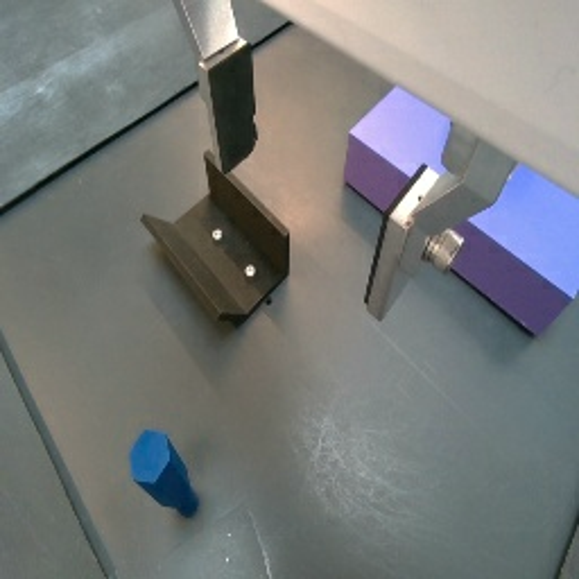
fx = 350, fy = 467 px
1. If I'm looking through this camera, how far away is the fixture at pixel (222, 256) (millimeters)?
That's 361 mm.
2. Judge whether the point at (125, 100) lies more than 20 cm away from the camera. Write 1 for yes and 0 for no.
1
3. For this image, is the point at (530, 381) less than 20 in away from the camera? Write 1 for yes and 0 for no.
1
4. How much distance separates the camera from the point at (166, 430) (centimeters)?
The depth is 29.2 cm.
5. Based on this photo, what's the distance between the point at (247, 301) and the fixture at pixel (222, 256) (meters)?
Roughly 0.050 m in a straight line.
